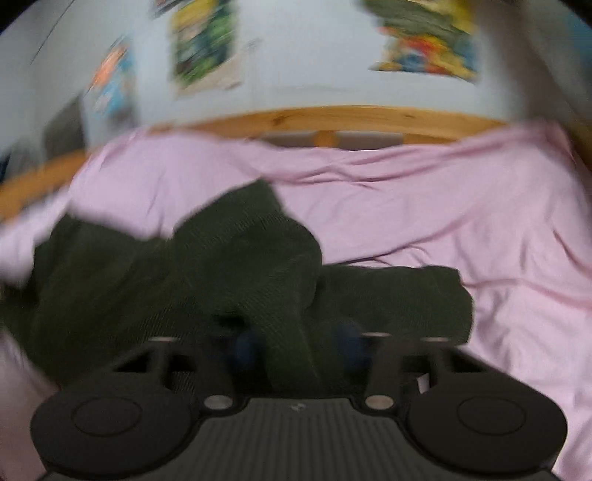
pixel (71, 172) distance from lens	49 cm
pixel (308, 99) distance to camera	59 cm
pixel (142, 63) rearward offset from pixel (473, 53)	27 cm
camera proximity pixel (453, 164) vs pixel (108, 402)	pixel (108, 402)
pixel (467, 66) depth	41 cm
